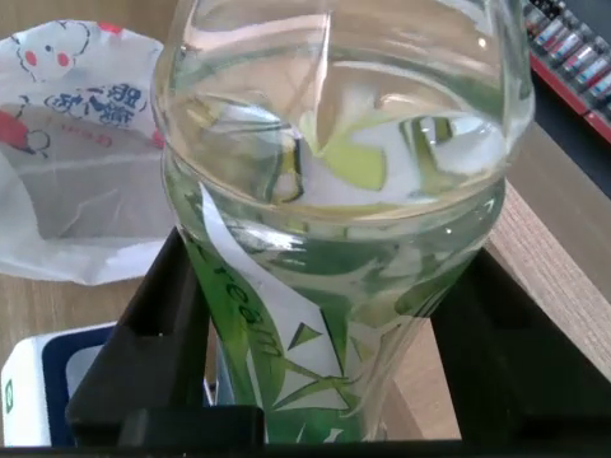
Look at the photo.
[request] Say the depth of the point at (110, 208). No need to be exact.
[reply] 40 cm
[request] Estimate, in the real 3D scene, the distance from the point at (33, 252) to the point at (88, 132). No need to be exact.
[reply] 20 cm
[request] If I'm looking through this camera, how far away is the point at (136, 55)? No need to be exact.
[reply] 40 cm
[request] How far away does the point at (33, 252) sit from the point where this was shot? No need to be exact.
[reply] 28 cm
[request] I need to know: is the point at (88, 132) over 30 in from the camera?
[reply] no
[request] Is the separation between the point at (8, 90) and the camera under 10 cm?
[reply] no
